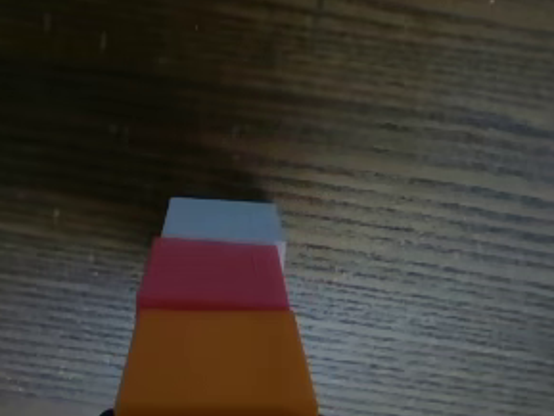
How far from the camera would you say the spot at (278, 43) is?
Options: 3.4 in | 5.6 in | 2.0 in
5.6 in
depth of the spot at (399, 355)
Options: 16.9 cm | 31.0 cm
16.9 cm
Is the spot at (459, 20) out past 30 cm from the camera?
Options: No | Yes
No
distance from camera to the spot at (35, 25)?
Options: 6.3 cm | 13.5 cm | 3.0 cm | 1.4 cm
13.5 cm
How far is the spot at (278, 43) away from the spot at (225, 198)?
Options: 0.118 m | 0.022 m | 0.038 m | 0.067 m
0.038 m
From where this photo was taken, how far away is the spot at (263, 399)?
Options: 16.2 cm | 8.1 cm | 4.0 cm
8.1 cm
